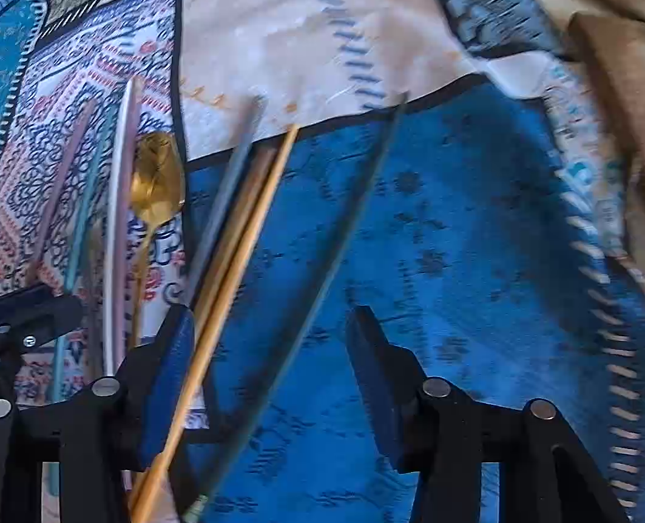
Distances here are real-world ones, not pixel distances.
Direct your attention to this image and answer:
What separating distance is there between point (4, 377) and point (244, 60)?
198 millimetres

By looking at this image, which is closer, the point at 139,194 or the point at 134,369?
the point at 134,369

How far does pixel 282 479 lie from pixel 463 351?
0.313ft

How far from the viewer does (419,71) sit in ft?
0.561

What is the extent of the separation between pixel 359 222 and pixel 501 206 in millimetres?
68

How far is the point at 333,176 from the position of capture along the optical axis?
17.0cm

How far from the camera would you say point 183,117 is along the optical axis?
186mm

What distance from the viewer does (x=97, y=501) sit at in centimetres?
4.5

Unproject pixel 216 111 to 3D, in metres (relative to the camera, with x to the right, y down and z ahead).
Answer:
(-0.056, -0.082, 0.185)

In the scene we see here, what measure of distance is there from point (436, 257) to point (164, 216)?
131 millimetres

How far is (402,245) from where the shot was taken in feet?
0.528

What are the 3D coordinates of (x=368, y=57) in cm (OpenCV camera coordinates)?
(2.8, -10.9, 18.0)

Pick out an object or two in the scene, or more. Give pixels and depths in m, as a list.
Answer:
- tan chopstick (229, 260): 0.167 m
- dark chopstick (326, 283): 0.161 m

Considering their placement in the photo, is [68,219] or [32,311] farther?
[68,219]

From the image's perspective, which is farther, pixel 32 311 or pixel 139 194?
pixel 139 194

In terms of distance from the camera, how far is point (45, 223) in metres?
0.186

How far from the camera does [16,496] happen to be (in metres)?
0.043

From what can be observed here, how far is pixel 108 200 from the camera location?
0.580 ft
